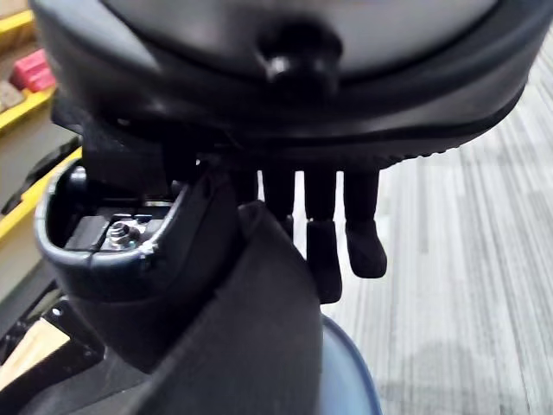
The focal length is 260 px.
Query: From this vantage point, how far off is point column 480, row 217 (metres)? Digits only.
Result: 0.560
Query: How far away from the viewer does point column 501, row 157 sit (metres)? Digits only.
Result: 0.610
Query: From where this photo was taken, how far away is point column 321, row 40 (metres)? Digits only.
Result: 0.044
